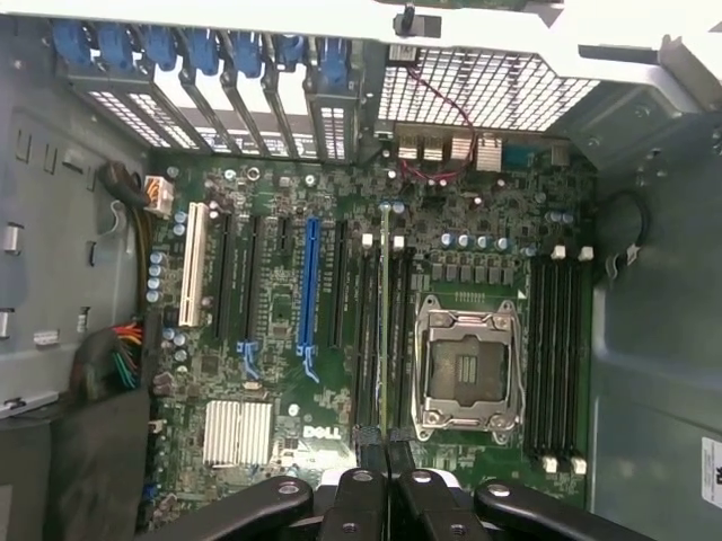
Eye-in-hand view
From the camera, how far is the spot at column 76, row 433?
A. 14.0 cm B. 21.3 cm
B.

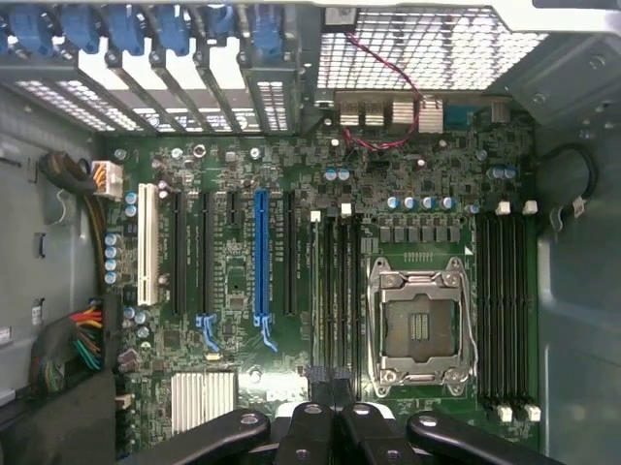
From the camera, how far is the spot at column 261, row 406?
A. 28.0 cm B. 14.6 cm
A.

